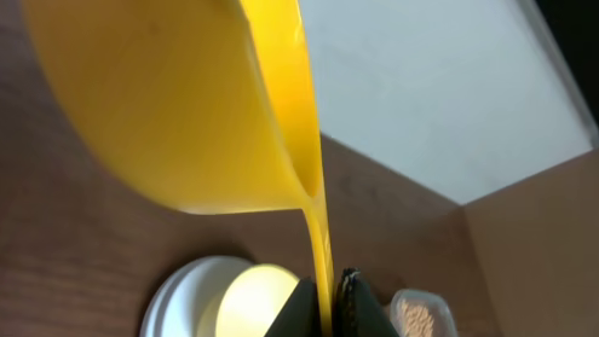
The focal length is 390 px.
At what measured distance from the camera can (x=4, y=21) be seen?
0.377 metres

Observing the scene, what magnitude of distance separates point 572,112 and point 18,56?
870 mm

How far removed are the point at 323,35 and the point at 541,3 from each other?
0.980ft

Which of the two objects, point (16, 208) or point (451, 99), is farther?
point (451, 99)

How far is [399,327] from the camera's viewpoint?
19.82 inches

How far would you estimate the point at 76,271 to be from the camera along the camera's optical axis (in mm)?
334

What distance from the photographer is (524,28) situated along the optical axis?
0.529m

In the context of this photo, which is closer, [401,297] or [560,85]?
[401,297]

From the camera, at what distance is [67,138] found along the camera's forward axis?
37.4 centimetres

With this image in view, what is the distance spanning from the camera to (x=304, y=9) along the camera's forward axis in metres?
0.464

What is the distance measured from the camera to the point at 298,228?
0.550m

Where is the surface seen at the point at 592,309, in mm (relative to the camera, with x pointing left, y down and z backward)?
(-625, 303, -784)

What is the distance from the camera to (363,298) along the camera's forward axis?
80mm

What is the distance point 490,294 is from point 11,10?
1.061 metres

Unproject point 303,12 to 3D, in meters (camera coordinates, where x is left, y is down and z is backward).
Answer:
(-0.005, -0.187, -0.467)

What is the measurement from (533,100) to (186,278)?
2.145 ft

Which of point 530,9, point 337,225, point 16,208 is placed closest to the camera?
point 16,208
